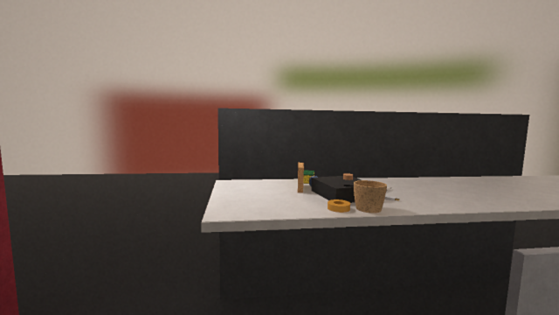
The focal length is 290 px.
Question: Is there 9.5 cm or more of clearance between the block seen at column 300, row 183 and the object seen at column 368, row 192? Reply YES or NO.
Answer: YES

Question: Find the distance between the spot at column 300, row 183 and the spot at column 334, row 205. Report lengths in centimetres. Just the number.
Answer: 22.4

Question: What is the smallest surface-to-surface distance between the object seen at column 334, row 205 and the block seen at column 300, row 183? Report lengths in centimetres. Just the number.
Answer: 16.9

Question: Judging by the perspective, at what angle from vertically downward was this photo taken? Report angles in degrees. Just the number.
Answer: 82

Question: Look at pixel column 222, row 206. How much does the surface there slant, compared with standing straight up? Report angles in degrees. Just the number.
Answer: 90

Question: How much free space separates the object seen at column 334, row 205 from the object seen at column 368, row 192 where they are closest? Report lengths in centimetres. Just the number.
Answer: 1.6

